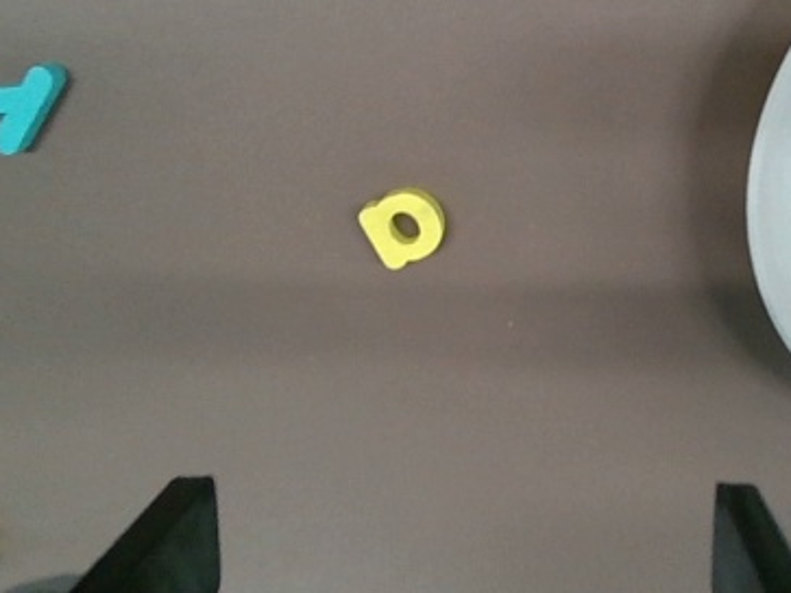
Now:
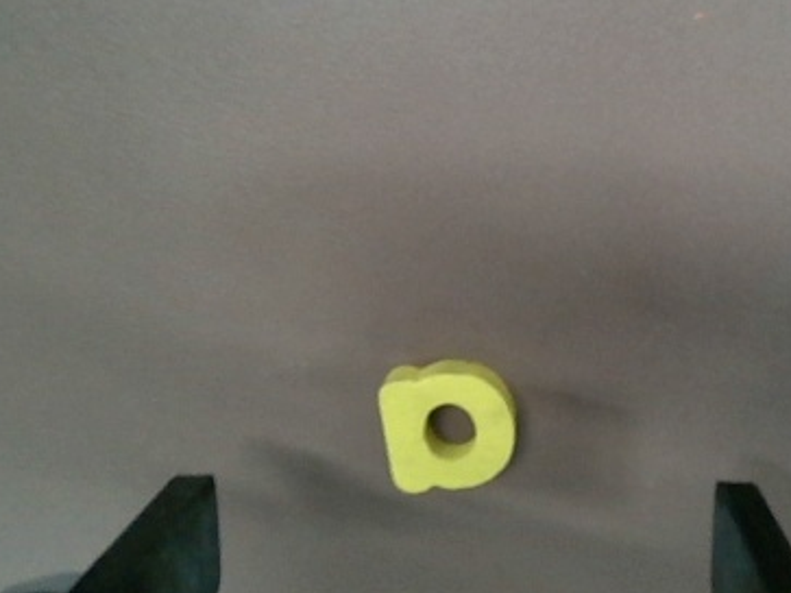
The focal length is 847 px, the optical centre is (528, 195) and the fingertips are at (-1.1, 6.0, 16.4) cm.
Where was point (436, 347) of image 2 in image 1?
[382, 184]
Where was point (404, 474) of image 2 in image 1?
[388, 259]
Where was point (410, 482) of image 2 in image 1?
[394, 263]
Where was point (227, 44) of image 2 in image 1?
[212, 58]
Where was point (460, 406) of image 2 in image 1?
[405, 212]
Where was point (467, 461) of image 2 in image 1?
[420, 241]
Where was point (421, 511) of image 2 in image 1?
[406, 278]
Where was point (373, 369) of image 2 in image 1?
[352, 208]
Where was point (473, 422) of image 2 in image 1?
[415, 218]
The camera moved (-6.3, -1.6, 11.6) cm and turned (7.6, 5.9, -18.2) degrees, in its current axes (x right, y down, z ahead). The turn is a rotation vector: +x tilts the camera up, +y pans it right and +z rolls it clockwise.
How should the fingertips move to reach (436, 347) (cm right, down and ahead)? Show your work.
Same point in image 1: (382, 184)
Lens distortion: small
Without the rotation = (382, 184) rotated by (-7.6, -5.9, 18.2) degrees = (284, 236)
Parallax in x = 284 - 436 = -152 px
Pixels from centre = 284 - 528 = -244 px
Depth = (focal length * move right - pixels from centre * move ahead) / parallax = (847 * (-6.3) - (-244) * 11.6) / (-152) = (-5336.1 - (-2830.4)) / (-152) = -2505.7 / (-152) = 16.5 cm
Right of the camera = (x - centre x) * depth / focal length = (436 - 528) * 16.5 / 847 = -1.8 cm
Down from the camera = (y - centre y) * depth / focal length = (347 - 195) * 16.5 / 847 = 3.0 cm
Offset = (right, down, depth) - fingertips = (-1.8, 3.0, 16.5) - (-1.1, 6.0, 16.4) = (-0.7, -3.0, 0.1) cm
If I closed now, would that point be between the fingertips? no
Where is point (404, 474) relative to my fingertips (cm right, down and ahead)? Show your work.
Same point in image 1: (388, 259)
Lens distortion: small
Without the rotation = (388, 259) rotated by (-7.6, -5.9, 18.2) degrees = (263, 311)
Parallax in y = 311 - 474 = -163 px
Pixels from centre = 311 - 195 = 116 px
Depth = (focal length * move down - pixels from centre * move ahead) / parallax = (847 * (-1.6) - 116 * 11.6) / (-163) = (-1355.2 - 1345.6) / (-163) = -2700.8 / (-163) = 16.6 cm
Right of the camera = (x - centre x) * depth / focal length = (404 - 528) * 16.6 / 847 = -2.4 cm
Down from the camera = (y - centre y) * depth / focal length = (474 - 195) * 16.6 / 847 = 5.5 cm
Offset = (right, down, depth) - fingertips = (-2.4, 5.5, 16.6) - (-1.1, 6.0, 16.4) = (-1.3, -0.5, 0.2) cm
If I closed now, would that point be between the fingertips? yes
